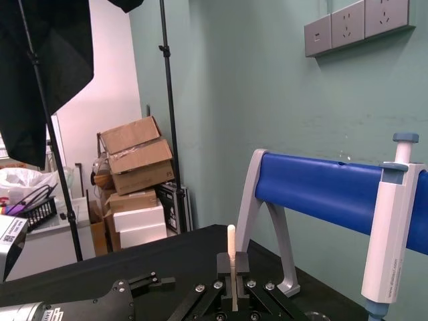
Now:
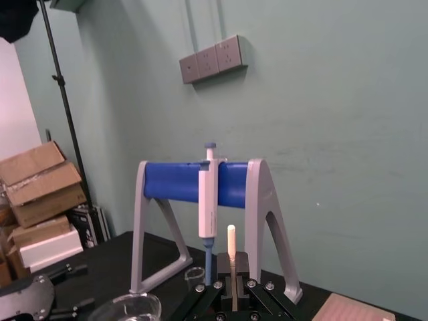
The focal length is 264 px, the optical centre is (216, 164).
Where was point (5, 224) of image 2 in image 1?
[105, 188]
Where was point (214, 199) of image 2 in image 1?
[403, 237]
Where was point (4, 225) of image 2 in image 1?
[104, 188]
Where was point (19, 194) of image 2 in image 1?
[118, 163]
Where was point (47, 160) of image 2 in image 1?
[144, 134]
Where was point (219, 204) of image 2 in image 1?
[407, 246]
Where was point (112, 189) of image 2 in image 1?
[200, 171]
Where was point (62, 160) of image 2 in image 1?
[157, 136]
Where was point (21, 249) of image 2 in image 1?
[115, 215]
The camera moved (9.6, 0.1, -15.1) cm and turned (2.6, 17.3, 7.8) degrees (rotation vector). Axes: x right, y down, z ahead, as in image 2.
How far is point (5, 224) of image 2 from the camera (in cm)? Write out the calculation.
Match in image 1: (105, 188)
Lens distortion: small
Without the rotation = (105, 188) rotated by (-2.6, -17.3, -7.8) degrees = (-1, 231)
Disparity in y = 231 - 224 = 7 px, too small to triangulate
Depth ≈ 183.6 cm
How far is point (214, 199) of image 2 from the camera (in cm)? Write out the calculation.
Match in image 1: (403, 237)
Lens distortion: small
Without the rotation = (403, 237) rotated by (-2.6, -17.3, -7.8) degrees = (311, 221)
Disparity in x = 311 - 214 = 97 px
Pixels from centre = 311 - 216 = 95 px
Depth = (focal length × move right - pixels from centre × move ahead) / disparity = (264 × 9.6 - 95 × (-15.1)) / 97 = (2534.4 - (-1434.5)) / 97 = 3968.9 / 97 = 40.9 cm
